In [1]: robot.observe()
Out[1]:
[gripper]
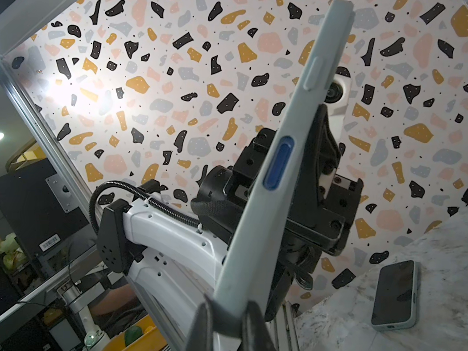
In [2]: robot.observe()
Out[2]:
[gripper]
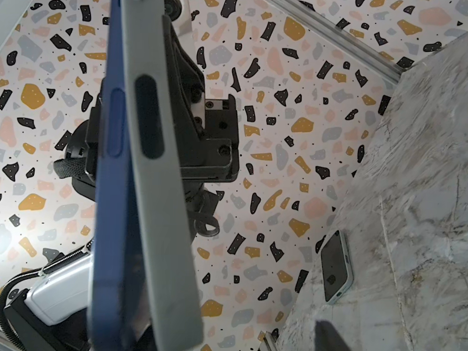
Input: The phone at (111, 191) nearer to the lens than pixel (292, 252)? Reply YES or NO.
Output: YES
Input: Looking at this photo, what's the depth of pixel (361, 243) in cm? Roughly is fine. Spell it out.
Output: Sixty centimetres
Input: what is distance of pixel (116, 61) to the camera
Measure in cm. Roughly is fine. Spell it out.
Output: Nine centimetres
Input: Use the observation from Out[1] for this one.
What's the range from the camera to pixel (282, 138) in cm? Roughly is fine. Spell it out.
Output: Thirteen centimetres
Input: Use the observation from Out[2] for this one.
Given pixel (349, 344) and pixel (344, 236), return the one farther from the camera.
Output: Pixel (344, 236)
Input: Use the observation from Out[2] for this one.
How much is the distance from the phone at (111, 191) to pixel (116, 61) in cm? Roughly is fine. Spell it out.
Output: Three centimetres
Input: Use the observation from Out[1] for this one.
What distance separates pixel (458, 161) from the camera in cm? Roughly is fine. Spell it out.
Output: Seventy-two centimetres
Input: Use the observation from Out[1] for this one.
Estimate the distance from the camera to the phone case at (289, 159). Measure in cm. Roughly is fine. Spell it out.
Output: Twelve centimetres
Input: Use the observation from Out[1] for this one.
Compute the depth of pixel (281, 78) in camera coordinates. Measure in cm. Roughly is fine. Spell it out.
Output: Seventy-four centimetres
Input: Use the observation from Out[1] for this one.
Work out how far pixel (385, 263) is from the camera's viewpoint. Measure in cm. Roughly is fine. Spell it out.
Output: Sixty-seven centimetres
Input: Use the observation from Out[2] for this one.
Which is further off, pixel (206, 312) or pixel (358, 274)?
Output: Pixel (206, 312)
